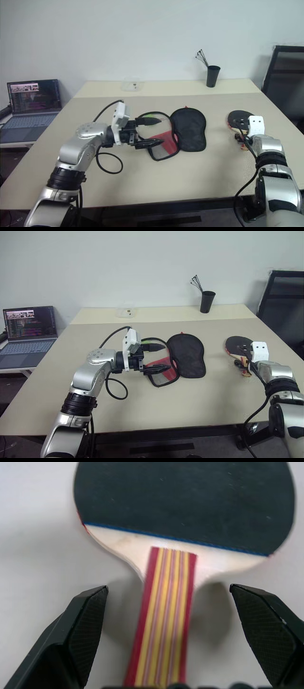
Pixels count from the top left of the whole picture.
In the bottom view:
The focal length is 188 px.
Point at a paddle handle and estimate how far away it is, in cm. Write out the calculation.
Location: (163, 626)
Edge pixels: (139, 616), (188, 624)
Size in the image = sqrt((188 - 139)^2 + (624 - 616)^2) = 50 px
Actual size: about 2.4 cm
Distance = focal length * actual size / size in the image = 188 * 2.4 / 50 = 9.0 cm
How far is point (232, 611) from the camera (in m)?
0.11
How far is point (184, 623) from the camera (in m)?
0.09
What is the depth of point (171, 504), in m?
0.12
